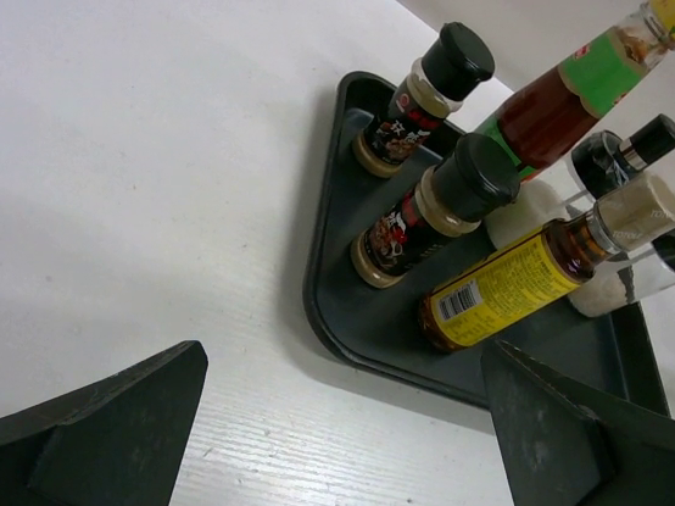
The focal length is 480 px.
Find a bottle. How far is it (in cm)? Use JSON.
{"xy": [456, 64], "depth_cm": 27.2}
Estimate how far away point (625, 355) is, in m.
0.434
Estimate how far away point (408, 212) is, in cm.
25.7
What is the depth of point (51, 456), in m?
0.077
